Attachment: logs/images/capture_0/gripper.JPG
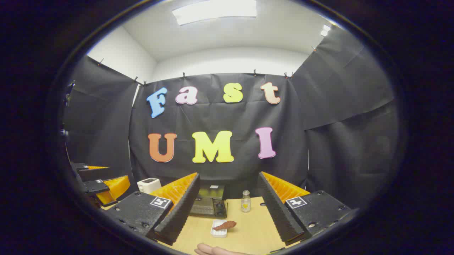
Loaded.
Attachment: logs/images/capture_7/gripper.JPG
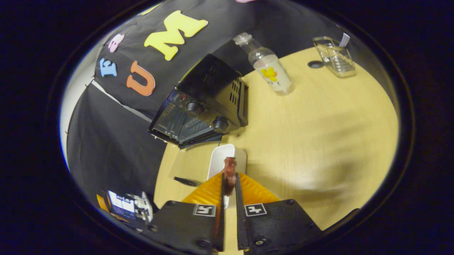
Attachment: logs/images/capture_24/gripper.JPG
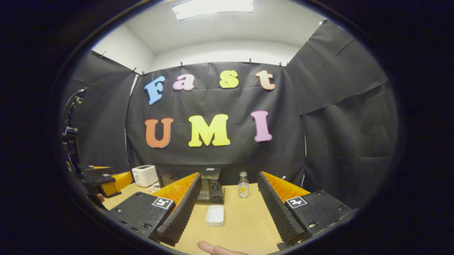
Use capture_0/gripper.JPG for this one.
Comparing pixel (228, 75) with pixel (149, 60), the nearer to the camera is pixel (228, 75).
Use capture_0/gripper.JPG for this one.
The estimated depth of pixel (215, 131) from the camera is 100.4 cm.
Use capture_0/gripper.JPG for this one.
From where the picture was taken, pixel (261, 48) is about 172.4 cm away.
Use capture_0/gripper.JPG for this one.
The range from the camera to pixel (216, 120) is 102.6 cm.
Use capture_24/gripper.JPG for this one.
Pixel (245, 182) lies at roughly 57.6 cm from the camera.
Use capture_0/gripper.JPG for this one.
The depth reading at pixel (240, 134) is 99.2 cm.
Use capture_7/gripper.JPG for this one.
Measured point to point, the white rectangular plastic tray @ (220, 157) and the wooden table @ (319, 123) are 22.3 cm apart.
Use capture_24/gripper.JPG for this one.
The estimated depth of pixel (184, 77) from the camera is 103.9 cm.
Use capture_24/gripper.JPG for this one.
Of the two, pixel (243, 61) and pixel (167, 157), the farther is pixel (243, 61).
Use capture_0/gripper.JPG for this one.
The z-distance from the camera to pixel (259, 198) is 75.4 cm.
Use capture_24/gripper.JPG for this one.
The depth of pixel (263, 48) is 159.4 cm.
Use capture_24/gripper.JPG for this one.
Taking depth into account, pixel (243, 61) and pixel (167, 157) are 145.1 cm apart.
